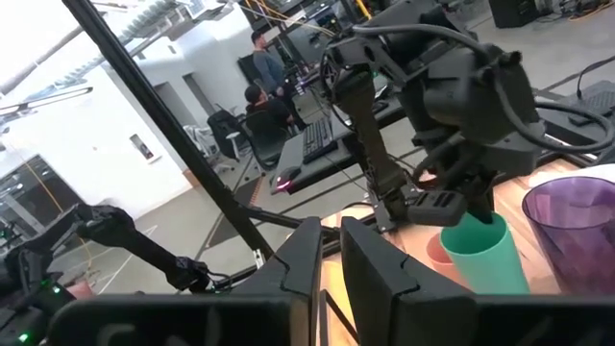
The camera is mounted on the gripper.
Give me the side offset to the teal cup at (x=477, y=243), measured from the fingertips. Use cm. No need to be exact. right 22 centimeters
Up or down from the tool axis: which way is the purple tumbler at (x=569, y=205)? down
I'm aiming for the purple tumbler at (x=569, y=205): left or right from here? right
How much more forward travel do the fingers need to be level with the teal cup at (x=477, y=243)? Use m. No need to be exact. 0.26 meters
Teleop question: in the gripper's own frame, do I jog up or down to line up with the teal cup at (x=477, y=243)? down
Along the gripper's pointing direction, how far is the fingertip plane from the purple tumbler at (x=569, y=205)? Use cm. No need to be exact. 25 centimeters
